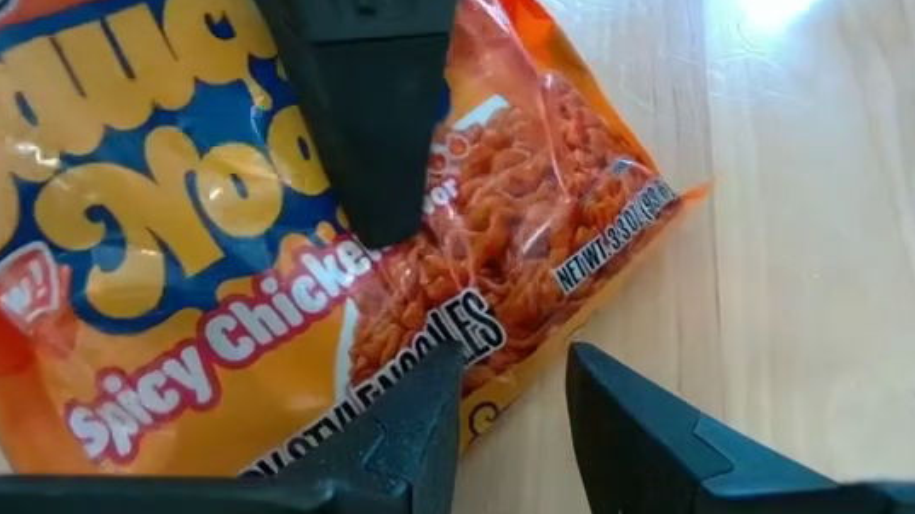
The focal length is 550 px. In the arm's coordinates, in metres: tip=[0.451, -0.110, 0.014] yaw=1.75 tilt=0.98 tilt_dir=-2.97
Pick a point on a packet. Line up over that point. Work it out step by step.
Packet: pixel (184, 327)
Spot straight below the gripper: (510, 365)
Offset right in the picture ≈ -0.056 m
Offset up in the picture ≈ -0.003 m
Picture right, in the arm's axes = (cos(yaw), sin(yaw)) = (cos(1.75), sin(1.75)) = (-0.178, 0.984)
Picture up, in the arm's axes = (-sin(yaw), cos(yaw)) = (-0.984, -0.178)
Move = offset right × picture right + offset up × picture up = -0.056 × (-0.178, 0.984) + (-0.003) × (-0.984, -0.178) = (0.013, -0.055) m
Goal = tip + move = (0.451, -0.110) + (0.013, -0.055) = (0.464, -0.165) m
Length of the move = √(0.013² + (-0.055)²) = 0.057 m
Already lined up (within 0.02 m)? 0.057 ≥ 0.02, so no
